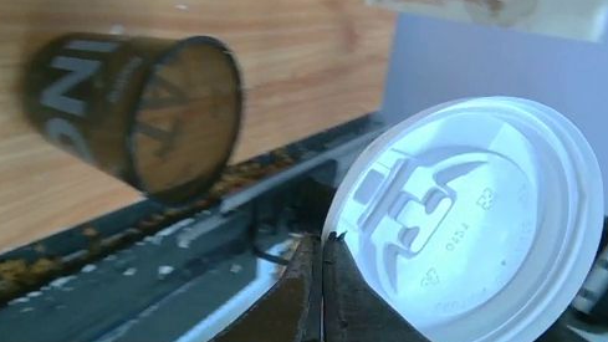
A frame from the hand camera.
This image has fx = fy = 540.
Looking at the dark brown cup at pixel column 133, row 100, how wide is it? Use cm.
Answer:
7.0 centimetres
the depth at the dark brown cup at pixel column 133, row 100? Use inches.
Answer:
9.2 inches
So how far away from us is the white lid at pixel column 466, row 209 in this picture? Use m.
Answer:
0.160 metres
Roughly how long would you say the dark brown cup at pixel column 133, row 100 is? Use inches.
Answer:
4.4 inches
